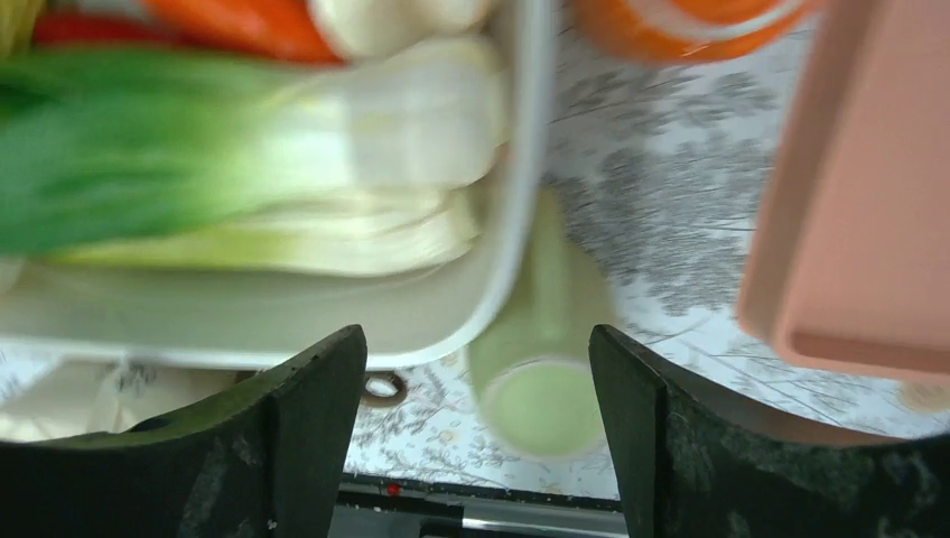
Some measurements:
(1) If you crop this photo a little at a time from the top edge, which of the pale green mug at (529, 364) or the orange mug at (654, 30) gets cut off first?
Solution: the orange mug
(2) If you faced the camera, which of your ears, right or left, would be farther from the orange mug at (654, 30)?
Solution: right
